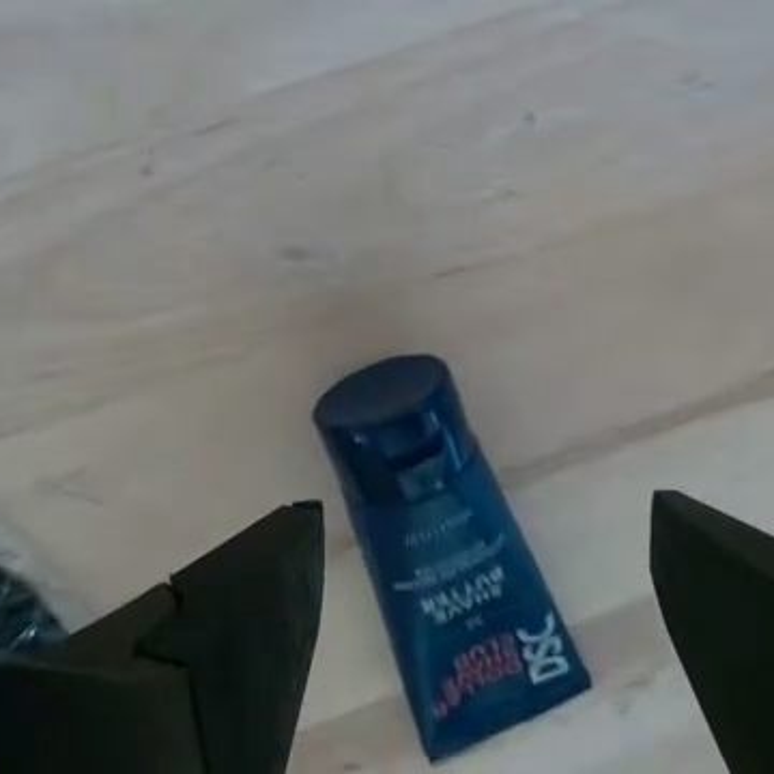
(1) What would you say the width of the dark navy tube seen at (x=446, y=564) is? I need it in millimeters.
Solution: 34 millimeters
